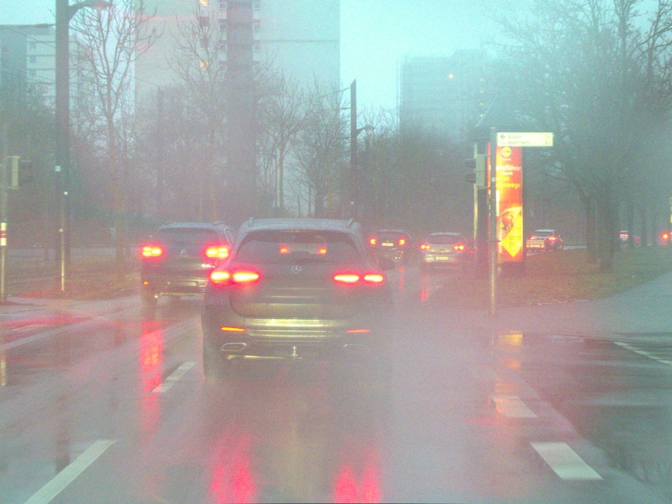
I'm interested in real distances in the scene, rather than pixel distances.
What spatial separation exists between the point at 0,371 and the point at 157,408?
50.5 feet

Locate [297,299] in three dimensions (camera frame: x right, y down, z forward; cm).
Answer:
(-35, 43, 1304)

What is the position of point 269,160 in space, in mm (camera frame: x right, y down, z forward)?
(-606, -831, 13134)

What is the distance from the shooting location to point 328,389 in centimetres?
1302

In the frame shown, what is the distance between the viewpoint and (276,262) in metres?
13.0

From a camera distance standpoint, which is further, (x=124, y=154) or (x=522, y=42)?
(x=124, y=154)

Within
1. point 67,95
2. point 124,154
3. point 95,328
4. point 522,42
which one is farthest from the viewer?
point 124,154

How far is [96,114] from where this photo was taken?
30853 millimetres

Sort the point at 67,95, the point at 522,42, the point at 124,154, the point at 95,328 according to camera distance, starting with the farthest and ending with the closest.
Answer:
the point at 124,154
the point at 67,95
the point at 522,42
the point at 95,328

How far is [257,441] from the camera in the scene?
1296 centimetres

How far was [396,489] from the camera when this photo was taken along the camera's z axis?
12.9 meters

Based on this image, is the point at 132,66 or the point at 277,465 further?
the point at 132,66

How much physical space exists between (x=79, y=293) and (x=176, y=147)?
59.8ft

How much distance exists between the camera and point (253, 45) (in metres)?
46.1

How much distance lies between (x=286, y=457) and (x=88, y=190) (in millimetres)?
18766

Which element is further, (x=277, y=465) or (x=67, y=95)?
(x=67, y=95)

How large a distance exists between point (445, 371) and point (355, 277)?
3.84ft

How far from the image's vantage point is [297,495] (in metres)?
13.0

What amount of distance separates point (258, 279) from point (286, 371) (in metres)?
0.87

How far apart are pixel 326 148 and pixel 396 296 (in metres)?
1.49

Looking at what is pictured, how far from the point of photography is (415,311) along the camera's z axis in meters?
13.1

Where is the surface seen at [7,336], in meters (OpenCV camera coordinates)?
(-6.27, 1.60, 27.48)

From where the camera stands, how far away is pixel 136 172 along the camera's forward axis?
30.9 metres
